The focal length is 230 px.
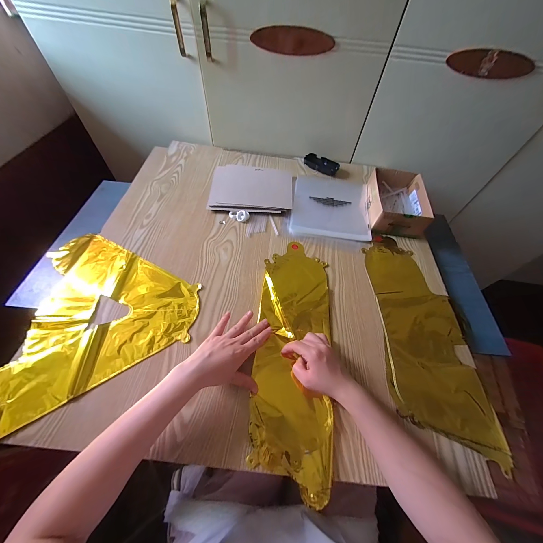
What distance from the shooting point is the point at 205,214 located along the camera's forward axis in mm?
598

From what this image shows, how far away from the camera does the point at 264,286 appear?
1.558 feet

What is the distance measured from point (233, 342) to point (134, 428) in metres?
0.163

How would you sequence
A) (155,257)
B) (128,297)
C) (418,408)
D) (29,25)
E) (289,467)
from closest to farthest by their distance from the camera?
(289,467) < (418,408) < (128,297) < (155,257) < (29,25)

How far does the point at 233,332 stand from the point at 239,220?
0.992 ft

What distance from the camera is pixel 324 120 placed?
27.46 inches

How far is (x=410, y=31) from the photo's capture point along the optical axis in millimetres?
935

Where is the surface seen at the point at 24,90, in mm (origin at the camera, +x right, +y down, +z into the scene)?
(-863, -632, 804)

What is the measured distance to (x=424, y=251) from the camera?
581mm

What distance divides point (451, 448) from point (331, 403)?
0.635ft

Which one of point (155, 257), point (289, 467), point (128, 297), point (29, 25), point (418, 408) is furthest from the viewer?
point (29, 25)

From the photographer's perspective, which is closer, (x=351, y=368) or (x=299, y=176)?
(x=351, y=368)

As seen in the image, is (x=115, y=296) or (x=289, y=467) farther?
(x=115, y=296)

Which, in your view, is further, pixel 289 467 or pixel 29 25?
pixel 29 25

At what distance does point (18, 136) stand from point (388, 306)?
135.0 cm

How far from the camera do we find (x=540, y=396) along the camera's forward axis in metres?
0.700

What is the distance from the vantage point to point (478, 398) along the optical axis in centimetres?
39.8

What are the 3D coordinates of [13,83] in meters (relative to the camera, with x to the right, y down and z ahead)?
(-0.867, -0.633, 0.775)

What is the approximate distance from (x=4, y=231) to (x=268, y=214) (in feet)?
2.854

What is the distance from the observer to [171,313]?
0.446m

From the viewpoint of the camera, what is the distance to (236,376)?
1.215ft

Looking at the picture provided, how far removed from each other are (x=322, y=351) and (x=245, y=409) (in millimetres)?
152

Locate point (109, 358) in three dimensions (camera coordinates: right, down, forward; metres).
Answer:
(-0.278, 0.149, 0.395)
